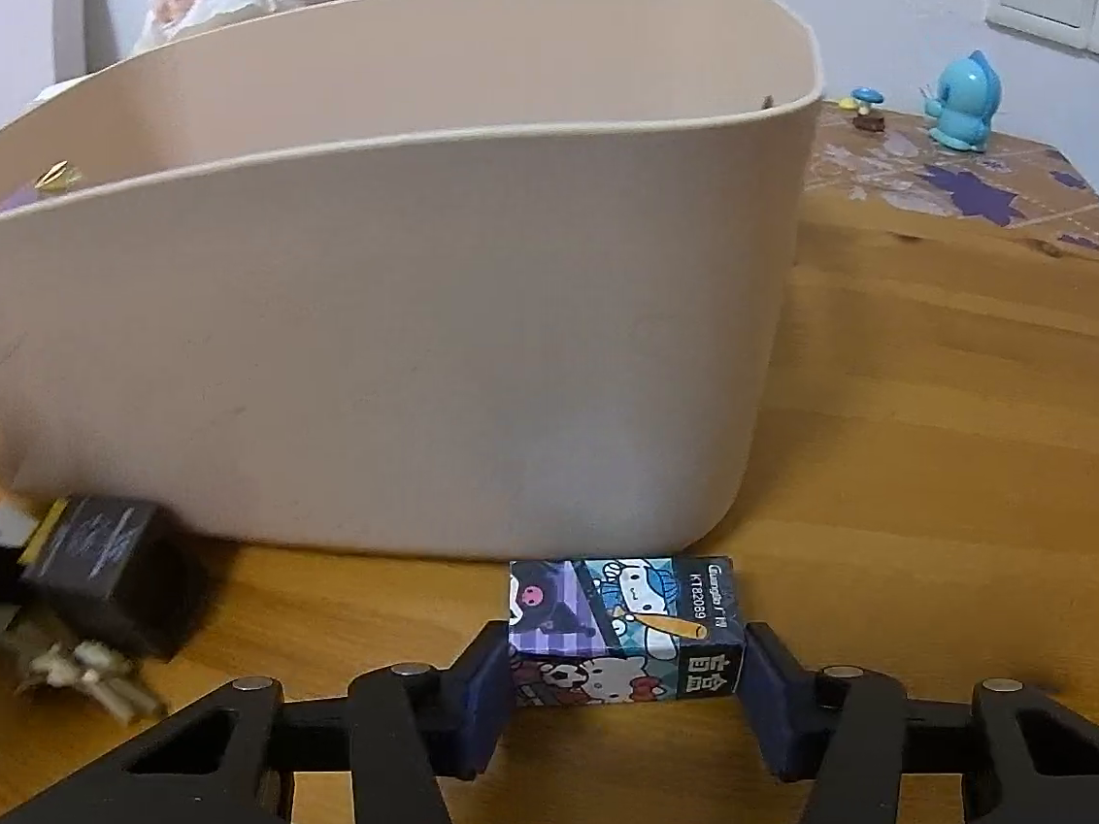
Q1. How wide is the small cartoon-printed box from the gripper's point of view? No need to be exact. Write numbers in words.
A1. forty-three millimetres

Q2. Which of the two, the blue figurine or the small cartoon-printed box, is further from the camera?
A2. the blue figurine

